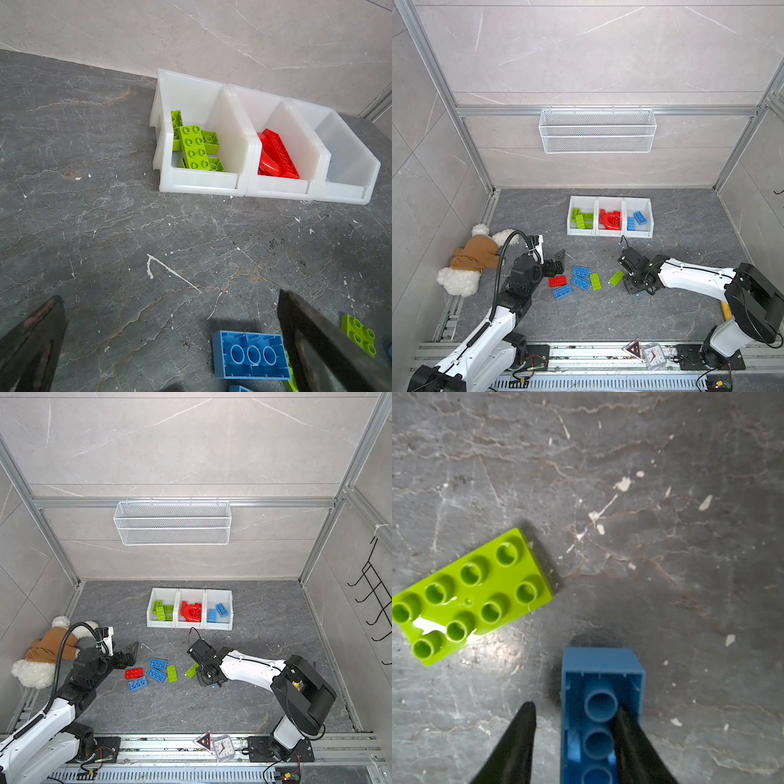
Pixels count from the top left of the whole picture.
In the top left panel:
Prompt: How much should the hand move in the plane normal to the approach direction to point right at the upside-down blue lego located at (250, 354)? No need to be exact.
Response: 7 cm to the right, 13 cm down.

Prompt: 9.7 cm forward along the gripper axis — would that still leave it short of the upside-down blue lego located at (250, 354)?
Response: No.

